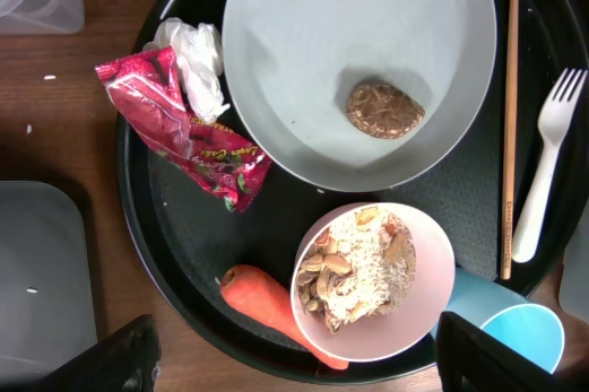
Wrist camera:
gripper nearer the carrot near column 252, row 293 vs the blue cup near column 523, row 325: carrot
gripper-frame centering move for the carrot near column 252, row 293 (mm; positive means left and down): [+33, +94]
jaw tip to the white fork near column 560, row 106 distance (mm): 303
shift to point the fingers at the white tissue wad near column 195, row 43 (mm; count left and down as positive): [+60, -62]
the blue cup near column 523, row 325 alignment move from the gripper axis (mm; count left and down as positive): [-168, +131]
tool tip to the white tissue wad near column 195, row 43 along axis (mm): 157
